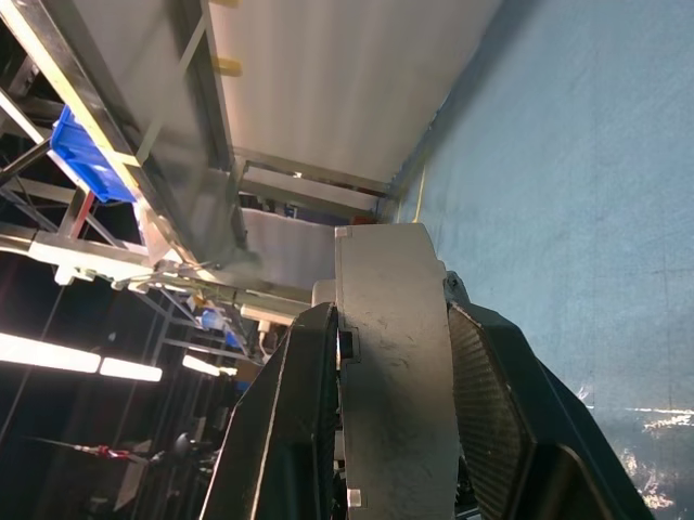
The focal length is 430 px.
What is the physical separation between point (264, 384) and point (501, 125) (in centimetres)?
47.4

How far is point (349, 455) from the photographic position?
85 mm

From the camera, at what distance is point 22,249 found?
36.37 inches

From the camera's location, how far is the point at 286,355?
0.073 meters

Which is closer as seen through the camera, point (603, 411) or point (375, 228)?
point (375, 228)

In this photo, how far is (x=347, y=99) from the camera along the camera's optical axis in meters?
0.812

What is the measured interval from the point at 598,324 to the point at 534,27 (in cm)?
34.4

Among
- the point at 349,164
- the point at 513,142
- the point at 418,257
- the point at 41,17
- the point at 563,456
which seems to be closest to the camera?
the point at 563,456

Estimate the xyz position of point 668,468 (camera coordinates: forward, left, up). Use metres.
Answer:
(0.184, -0.141, -0.090)

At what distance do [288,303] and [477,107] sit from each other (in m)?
0.654

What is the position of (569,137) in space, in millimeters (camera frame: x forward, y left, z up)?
(328, -177, 96)

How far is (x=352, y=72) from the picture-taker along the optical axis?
0.759 m

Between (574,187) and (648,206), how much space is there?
3.01 inches

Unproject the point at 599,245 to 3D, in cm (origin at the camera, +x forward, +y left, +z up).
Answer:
(26.7, -16.2, 0.9)

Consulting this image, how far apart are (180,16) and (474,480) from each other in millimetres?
691

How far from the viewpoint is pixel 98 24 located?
0.403 meters

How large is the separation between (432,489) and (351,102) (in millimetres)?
812

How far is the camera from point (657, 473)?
0.188 metres

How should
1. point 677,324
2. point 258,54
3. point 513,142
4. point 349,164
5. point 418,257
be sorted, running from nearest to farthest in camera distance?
1. point 418,257
2. point 677,324
3. point 513,142
4. point 258,54
5. point 349,164

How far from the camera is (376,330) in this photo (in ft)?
0.298

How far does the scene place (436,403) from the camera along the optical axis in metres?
0.086

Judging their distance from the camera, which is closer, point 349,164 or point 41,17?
point 41,17

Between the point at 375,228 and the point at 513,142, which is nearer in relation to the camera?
the point at 375,228
